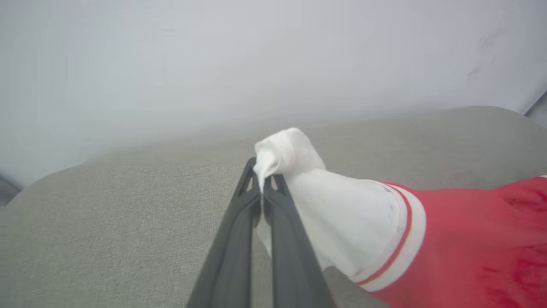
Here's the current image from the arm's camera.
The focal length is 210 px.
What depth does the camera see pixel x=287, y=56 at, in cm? Looks like 46.8 cm.
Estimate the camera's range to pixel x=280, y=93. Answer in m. 0.526 m or so.
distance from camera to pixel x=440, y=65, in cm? Depth: 57.3 cm.
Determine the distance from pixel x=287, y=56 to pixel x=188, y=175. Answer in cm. approx 32.8 cm
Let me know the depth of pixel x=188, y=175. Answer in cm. 33.5 cm, roughly.
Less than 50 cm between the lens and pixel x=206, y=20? Yes
